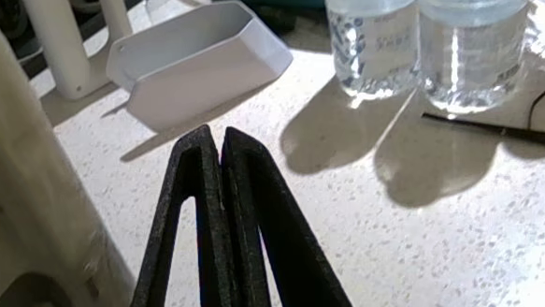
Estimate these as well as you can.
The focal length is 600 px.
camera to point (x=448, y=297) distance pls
35.7 cm.

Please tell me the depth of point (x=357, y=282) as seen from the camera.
37.3 cm.

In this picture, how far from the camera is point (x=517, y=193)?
40.3 cm.

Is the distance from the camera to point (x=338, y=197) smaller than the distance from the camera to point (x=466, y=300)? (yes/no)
No.

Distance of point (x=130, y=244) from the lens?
42.1 cm.

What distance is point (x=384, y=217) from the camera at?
40.6 cm.

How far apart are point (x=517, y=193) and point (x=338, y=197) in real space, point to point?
10.8 cm.

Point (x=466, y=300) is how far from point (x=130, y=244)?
21.8 cm.

